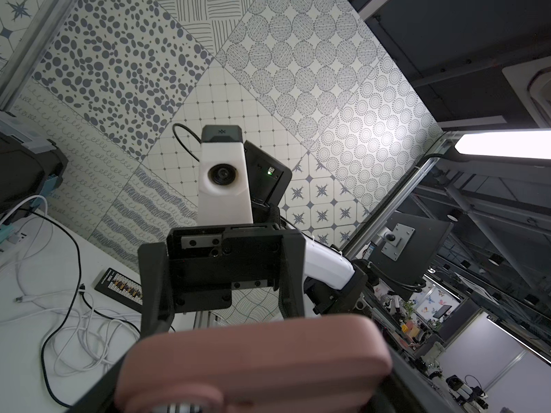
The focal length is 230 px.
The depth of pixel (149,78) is 59.5 cm.
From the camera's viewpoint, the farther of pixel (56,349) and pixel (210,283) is pixel (56,349).
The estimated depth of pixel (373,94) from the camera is 72.1 cm.
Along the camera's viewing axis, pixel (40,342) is 37.6 cm out.
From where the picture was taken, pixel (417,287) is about 63.3 cm away.
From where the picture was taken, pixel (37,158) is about 45.0 cm away.
